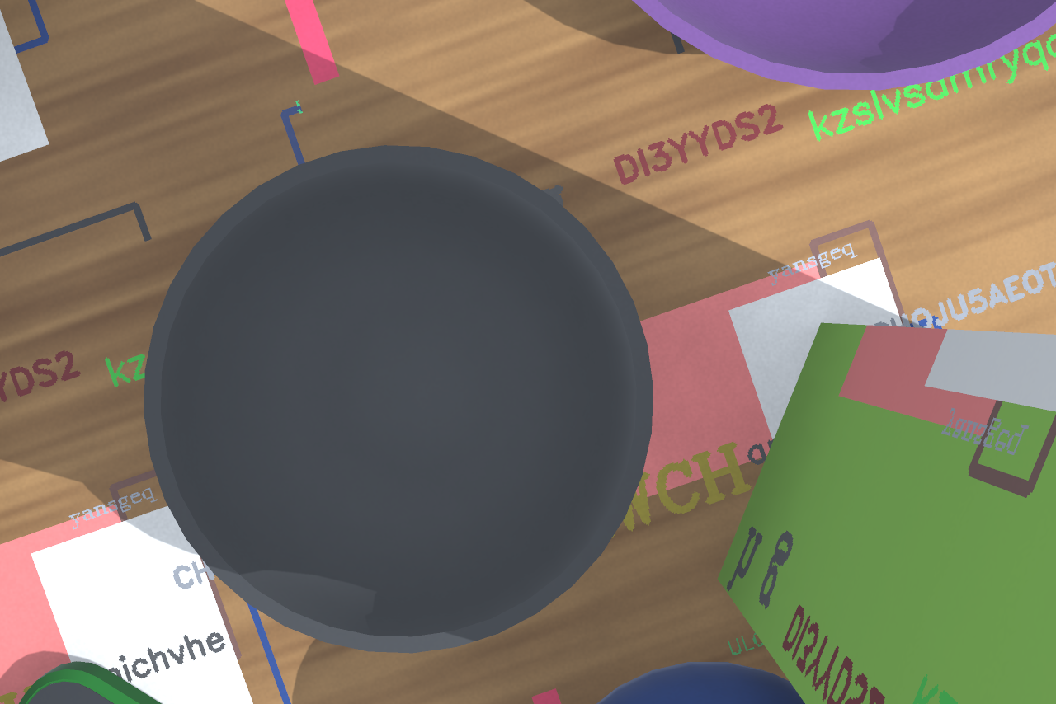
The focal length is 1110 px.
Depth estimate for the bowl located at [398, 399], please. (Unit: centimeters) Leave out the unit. 22.4
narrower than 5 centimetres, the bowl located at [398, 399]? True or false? False.
